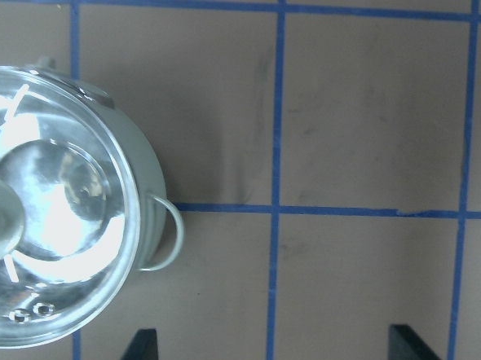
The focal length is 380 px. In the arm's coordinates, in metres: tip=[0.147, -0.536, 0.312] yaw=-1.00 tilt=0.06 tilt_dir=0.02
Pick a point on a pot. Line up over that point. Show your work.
Pot: pixel (73, 204)
Spot straight below the gripper: (245, 231)
Gap right in the image ≈ -0.181 m
Gap up in the image ≈ 0.042 m
Image right, in the arm's axes = (cos(yaw), sin(yaw)) = (cos(-1.00), sin(-1.00)) = (0.540, -0.841)
Image up, in the arm's axes = (-sin(yaw), cos(yaw)) = (0.841, 0.540)
Move = gap right × image right + gap up × image up = -0.181 × (0.540, -0.841) + 0.042 × (0.841, 0.540) = (-0.062, 0.175) m
Goal = tip + move = (0.147, -0.536) + (-0.062, 0.175) = (0.085, -0.361) m
Distance to move = √((-0.062)² + 0.175²) = 0.186 m
Lined up already (within 0.02 m)? 0.186 ≥ 0.02, so no
